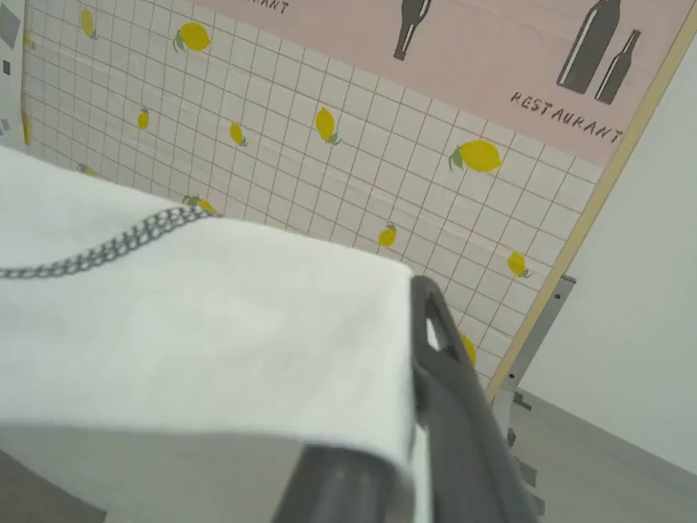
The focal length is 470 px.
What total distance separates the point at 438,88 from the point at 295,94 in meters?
0.271

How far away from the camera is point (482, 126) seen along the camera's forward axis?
73.5 centimetres

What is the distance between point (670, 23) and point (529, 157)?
0.259m

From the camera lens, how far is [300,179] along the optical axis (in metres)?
0.909

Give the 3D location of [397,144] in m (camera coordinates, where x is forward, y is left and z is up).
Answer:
(0.805, -0.087, 0.205)

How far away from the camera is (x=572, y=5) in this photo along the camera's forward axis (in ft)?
2.061

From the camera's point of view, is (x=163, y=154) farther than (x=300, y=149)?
Yes

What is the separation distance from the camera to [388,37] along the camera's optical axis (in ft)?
2.477

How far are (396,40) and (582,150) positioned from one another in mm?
347

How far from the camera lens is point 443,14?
27.83 inches

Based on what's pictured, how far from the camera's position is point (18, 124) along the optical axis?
46.77 inches

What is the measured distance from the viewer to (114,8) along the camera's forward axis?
3.165ft

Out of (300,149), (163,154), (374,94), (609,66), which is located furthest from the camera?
(163,154)

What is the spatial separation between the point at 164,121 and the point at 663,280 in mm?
1053

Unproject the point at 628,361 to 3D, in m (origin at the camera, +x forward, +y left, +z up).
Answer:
(0.917, -0.573, -0.207)

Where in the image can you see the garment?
(113,323)

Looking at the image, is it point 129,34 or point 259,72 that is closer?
point 259,72

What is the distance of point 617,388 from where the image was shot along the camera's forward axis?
942 mm
